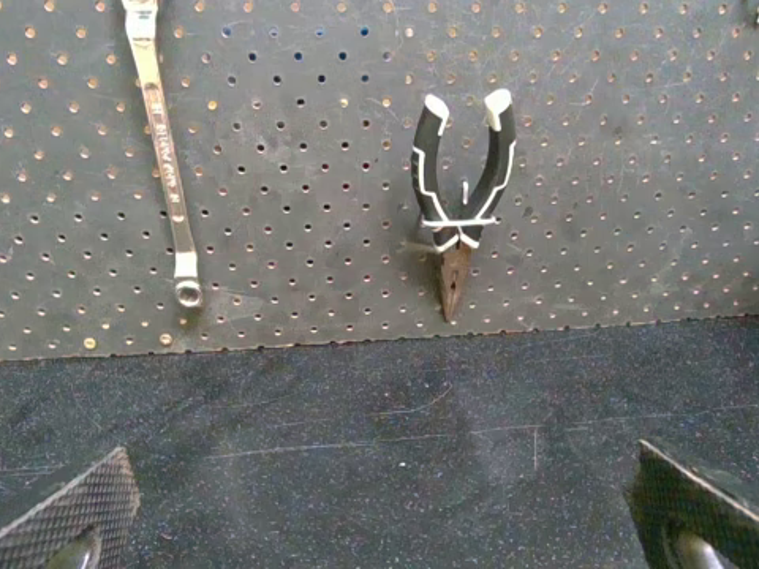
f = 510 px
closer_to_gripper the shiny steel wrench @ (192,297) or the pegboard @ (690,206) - the shiny steel wrench
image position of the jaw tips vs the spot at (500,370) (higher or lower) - lower
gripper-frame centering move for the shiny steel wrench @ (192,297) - left: 13.0 cm and down: 8.9 cm
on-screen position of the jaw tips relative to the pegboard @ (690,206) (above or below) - below
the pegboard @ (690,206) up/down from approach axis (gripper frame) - down: 3.6 cm
